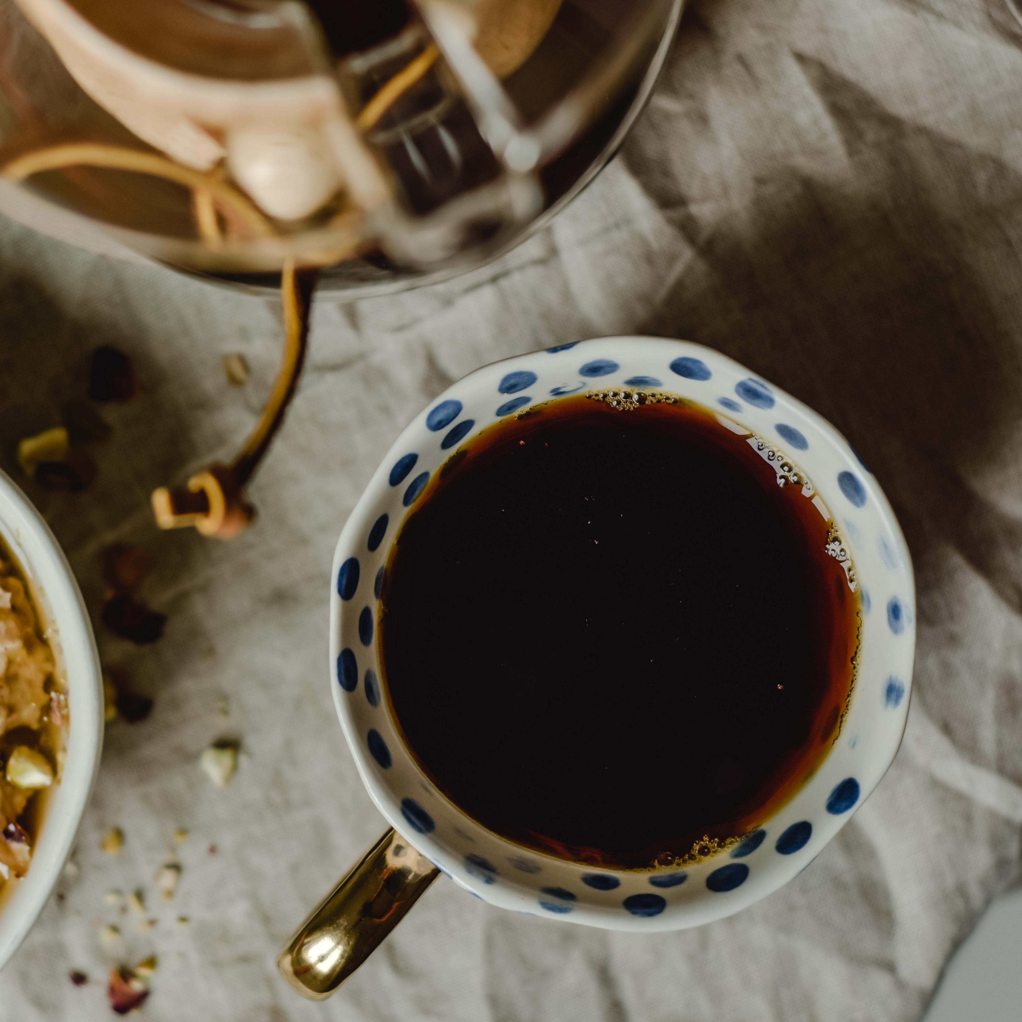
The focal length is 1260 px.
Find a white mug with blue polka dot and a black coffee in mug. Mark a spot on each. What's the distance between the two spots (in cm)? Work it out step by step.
White mug with blue polka dot: pixel (571, 879), depth ≈ 19.4 cm
Black coffee in mug: pixel (619, 630), depth ≈ 20.9 cm
Difference in the image plane ≈ 3.8 cm
Depth difference = 20.9 - 19.4 = 1.5 cm
Total distance = √(difference in the image plane² + depth difference²) = √(3.8² + 1.5²) = 4.1 cm
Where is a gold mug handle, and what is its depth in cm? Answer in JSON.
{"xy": [355, 918], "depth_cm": 19.2}
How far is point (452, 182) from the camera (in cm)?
16.5
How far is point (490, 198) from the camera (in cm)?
16.9
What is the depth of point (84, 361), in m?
0.232
